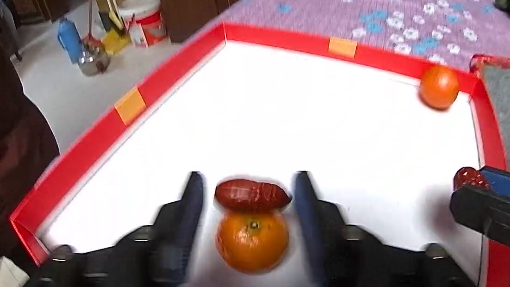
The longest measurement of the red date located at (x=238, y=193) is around 1.2 inches.
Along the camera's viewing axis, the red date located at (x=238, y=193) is 4.3 inches out.
